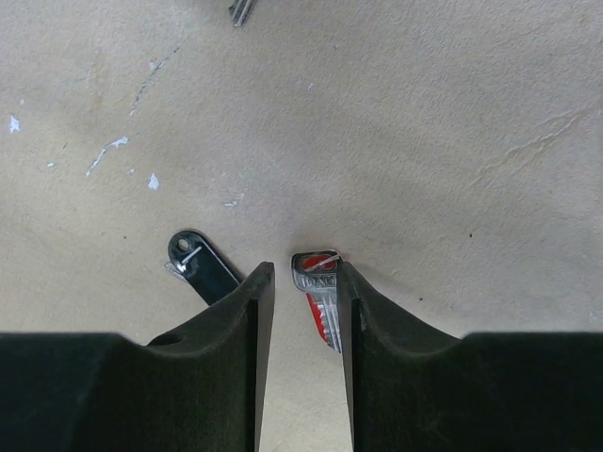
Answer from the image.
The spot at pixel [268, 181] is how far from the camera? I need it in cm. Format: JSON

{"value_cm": 15.3}

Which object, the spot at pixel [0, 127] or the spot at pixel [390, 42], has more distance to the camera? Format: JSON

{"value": "spot at pixel [0, 127]"}

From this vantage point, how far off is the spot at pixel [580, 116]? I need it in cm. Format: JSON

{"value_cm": 12.1}

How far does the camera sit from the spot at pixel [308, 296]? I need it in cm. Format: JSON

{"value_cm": 16.9}

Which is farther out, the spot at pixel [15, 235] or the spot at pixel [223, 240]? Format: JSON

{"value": "spot at pixel [15, 235]"}

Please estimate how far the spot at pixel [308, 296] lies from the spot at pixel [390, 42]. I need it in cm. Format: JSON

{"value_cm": 10.7}

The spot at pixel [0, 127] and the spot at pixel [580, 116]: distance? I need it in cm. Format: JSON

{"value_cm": 23.8}

